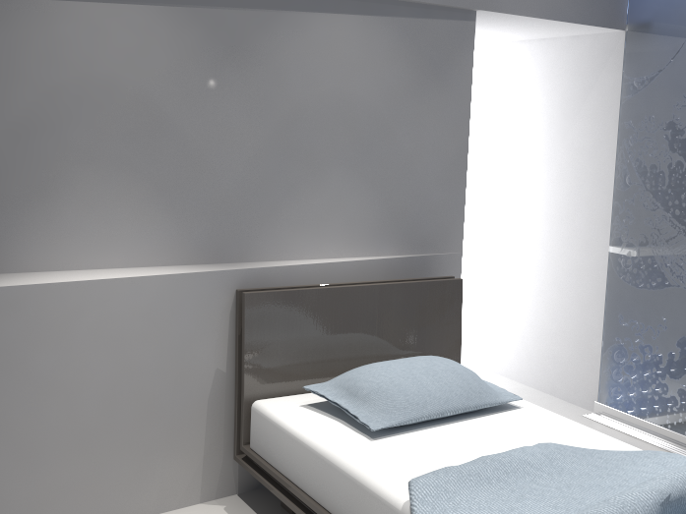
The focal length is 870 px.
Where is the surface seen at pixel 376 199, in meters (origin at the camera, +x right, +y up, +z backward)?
(0.14, 0.25, -3.76)

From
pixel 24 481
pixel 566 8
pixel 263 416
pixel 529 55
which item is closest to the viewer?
pixel 24 481

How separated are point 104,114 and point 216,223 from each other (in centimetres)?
60

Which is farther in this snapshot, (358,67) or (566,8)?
(566,8)

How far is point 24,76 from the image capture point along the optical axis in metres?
2.96

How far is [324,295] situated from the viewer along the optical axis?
344cm

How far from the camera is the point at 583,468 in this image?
266 cm

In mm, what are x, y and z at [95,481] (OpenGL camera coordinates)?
(-868, -787, -3104)

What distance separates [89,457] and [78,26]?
1.51m

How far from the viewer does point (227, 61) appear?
3324 mm

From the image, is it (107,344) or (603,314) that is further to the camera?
(603,314)

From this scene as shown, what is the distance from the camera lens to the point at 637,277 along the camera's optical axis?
4348 mm

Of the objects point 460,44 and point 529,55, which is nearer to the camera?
point 460,44

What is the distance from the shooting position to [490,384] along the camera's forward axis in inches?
135

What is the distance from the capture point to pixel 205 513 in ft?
10.8

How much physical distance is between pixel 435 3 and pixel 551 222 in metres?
1.66

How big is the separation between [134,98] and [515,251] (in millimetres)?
2719

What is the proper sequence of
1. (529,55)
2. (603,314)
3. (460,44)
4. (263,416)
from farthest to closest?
(529,55) → (603,314) → (460,44) → (263,416)

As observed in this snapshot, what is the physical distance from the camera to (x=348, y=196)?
12.1ft

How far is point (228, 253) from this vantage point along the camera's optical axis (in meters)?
3.45

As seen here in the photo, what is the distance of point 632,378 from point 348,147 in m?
1.94

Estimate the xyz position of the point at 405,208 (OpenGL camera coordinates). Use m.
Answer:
(0.28, 0.21, -3.84)

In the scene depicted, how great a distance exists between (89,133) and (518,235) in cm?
282
